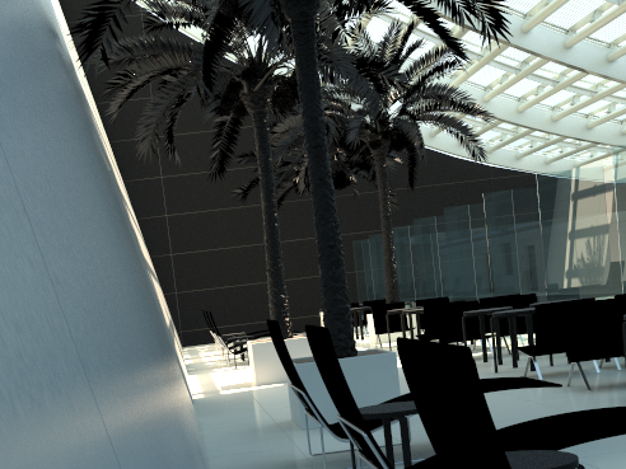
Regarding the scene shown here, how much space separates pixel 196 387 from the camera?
701 inches

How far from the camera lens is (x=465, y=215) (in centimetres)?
2264

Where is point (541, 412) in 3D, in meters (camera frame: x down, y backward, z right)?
(1.61, -10.07, 2.07)

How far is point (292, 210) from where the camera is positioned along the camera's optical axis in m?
36.2

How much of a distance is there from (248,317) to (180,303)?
2257mm

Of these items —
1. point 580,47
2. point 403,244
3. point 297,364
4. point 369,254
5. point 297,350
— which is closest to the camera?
point 297,364

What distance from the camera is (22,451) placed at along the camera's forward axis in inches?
39.1

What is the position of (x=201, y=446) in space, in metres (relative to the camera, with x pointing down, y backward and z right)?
(1.80, -9.31, -0.95)

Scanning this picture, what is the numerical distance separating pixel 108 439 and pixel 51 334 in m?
0.32

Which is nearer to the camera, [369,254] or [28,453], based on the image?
[28,453]

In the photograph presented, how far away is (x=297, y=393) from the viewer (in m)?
8.82

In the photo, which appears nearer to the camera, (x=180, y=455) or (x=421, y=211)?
(x=180, y=455)

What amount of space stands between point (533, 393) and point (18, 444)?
11.1 meters

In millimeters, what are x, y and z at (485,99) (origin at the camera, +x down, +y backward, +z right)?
(-3405, -30250, 4458)

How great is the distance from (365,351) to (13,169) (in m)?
10.0

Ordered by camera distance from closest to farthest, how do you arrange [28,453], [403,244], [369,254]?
[28,453], [403,244], [369,254]

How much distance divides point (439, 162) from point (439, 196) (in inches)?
42.8

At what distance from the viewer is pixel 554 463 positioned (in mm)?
4574

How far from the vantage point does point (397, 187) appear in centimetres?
3672

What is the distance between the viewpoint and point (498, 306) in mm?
17756

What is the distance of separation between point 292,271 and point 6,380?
35062 mm

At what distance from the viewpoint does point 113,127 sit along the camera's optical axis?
35.7 m

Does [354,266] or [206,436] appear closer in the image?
[206,436]
